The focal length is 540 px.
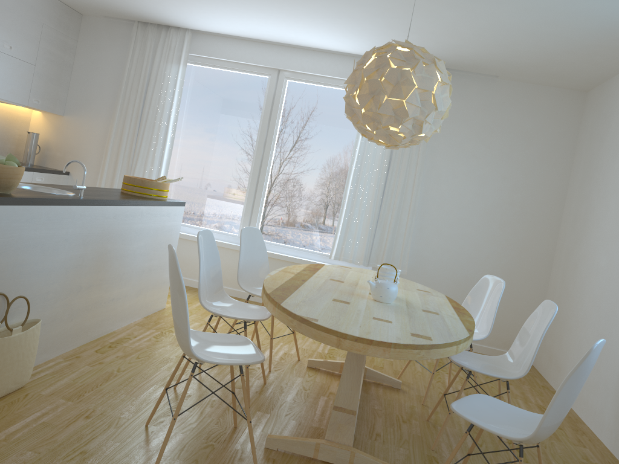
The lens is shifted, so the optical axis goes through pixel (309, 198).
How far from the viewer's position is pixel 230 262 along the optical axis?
5.68 meters

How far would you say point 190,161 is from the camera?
586 cm

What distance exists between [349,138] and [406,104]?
273cm

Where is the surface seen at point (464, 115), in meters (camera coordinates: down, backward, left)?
(-0.83, -5.35, -1.55)

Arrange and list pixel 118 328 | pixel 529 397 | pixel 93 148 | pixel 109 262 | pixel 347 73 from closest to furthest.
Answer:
pixel 109 262
pixel 118 328
pixel 529 397
pixel 347 73
pixel 93 148

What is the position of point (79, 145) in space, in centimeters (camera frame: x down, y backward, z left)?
(-59, -597, 256)

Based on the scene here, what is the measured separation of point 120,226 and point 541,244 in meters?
3.90

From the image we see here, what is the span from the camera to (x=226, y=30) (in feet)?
18.0

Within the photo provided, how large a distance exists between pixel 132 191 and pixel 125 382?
1752 millimetres

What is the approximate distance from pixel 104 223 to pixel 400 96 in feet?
6.57

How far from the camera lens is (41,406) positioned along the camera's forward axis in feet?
8.33

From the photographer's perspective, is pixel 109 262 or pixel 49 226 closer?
pixel 49 226

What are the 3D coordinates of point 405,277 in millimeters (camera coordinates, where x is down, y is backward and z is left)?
(796, -5407, -974)

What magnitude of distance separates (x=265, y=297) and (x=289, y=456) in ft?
2.46

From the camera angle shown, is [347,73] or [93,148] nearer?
[347,73]

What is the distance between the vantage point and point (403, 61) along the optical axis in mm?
2923

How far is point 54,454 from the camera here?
2.17m

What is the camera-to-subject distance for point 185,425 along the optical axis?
2.64m

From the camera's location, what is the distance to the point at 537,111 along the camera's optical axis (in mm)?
5244

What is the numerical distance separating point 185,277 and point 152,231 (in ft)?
5.68

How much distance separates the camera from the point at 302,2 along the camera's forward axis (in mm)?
4233

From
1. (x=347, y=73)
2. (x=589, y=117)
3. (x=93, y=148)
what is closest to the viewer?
(x=589, y=117)

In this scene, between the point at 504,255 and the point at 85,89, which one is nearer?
the point at 504,255
